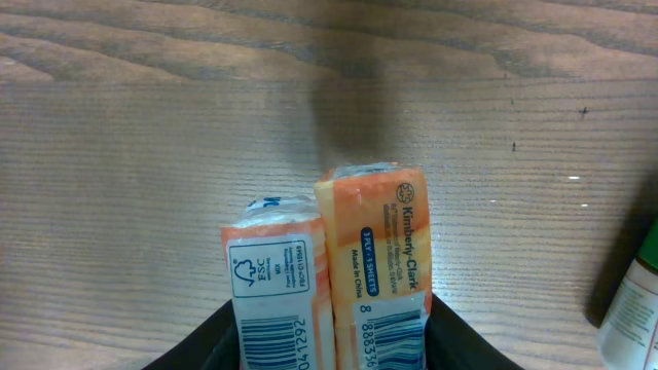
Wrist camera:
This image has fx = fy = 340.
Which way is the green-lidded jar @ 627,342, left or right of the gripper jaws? right
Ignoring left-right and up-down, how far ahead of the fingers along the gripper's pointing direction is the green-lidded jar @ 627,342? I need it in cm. roughly 5.1 cm
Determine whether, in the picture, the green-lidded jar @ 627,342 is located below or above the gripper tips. below
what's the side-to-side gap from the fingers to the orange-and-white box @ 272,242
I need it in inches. left by 0.4 in
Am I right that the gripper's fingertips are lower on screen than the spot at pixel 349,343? no
